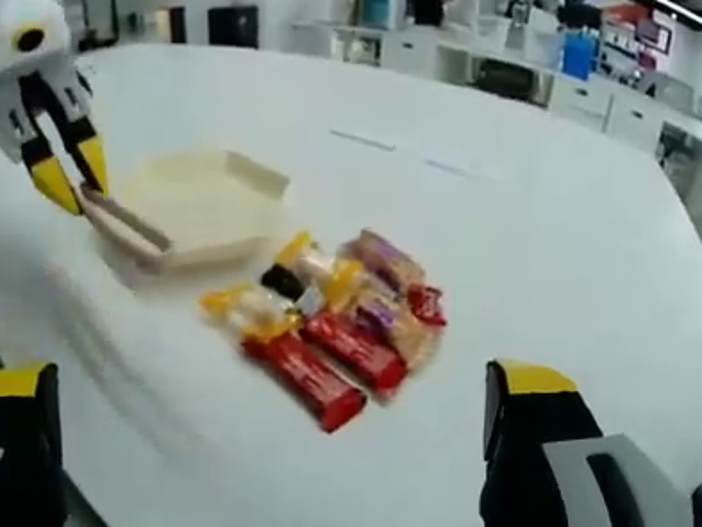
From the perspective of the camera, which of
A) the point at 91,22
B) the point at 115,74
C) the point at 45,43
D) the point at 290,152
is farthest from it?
the point at 91,22

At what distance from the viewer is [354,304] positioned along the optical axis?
0.303m

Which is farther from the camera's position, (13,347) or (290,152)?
(290,152)

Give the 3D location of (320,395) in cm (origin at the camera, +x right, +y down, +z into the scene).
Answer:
(-1.7, 8.8, 24.2)

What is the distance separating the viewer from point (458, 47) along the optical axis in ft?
6.805

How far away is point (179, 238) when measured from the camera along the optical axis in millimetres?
353

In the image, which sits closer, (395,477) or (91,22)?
(395,477)

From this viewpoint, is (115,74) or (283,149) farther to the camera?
(115,74)

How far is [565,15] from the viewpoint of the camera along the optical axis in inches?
162.98

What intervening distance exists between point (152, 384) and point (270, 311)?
10.7 cm

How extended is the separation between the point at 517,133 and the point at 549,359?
614 mm

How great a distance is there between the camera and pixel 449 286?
357 mm

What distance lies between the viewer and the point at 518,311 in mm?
338

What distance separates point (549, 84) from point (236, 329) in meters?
2.536

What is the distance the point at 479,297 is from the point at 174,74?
1059 mm

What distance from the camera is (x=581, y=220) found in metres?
0.483

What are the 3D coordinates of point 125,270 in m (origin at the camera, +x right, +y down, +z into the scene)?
(-0.211, 0.013, 0.314)

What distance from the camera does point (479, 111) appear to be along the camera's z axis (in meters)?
0.843

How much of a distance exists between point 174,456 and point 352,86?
922mm

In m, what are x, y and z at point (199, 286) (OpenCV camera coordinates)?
(-0.132, 0.023, 0.316)

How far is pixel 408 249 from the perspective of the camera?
0.395 metres

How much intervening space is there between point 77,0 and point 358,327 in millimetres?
6485

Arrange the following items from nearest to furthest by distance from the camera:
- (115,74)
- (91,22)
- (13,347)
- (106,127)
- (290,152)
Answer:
1. (13,347)
2. (290,152)
3. (106,127)
4. (115,74)
5. (91,22)
